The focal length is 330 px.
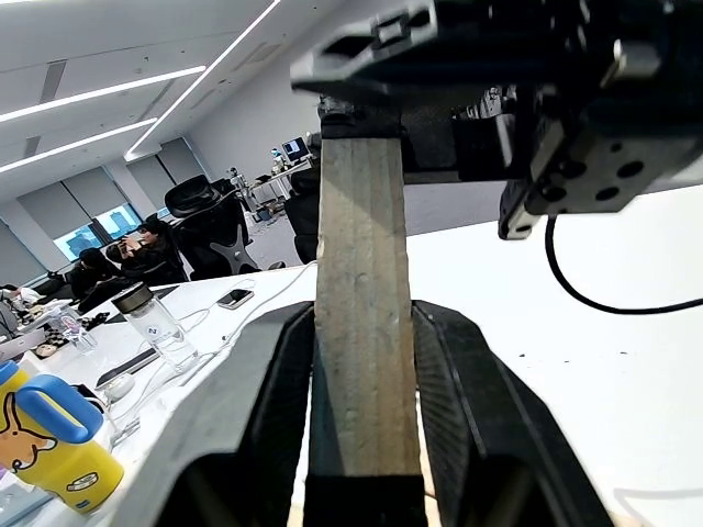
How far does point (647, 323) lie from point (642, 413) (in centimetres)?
10.6

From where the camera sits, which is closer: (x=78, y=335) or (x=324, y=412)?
(x=324, y=412)

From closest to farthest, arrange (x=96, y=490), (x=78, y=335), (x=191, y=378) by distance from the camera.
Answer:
(x=96, y=490) < (x=191, y=378) < (x=78, y=335)

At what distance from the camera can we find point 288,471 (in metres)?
0.068

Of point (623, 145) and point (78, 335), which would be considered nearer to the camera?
point (623, 145)

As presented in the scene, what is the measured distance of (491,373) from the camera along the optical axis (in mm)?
62

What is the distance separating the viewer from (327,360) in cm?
8.9

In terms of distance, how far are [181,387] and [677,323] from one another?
70.2 centimetres

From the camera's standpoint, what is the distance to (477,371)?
0.062 meters

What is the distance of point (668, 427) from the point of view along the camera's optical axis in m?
0.235

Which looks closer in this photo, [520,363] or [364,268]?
[364,268]

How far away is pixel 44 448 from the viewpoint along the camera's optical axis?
0.387m

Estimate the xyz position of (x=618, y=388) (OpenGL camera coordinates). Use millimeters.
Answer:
(215, -84, -275)

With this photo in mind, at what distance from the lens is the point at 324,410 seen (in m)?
0.085

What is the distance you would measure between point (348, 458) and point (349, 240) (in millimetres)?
60

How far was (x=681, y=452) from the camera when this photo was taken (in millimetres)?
218

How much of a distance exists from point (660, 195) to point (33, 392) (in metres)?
0.853

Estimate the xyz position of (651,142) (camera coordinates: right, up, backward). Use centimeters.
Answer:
(8.8, 4.4, -10.0)

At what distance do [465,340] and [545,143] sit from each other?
87 mm

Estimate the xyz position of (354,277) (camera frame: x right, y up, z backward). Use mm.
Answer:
(-1, 3, -97)

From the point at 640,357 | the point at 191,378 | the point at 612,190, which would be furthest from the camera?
the point at 191,378

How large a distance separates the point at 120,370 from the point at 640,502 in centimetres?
94.1

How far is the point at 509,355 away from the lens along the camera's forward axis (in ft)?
1.157
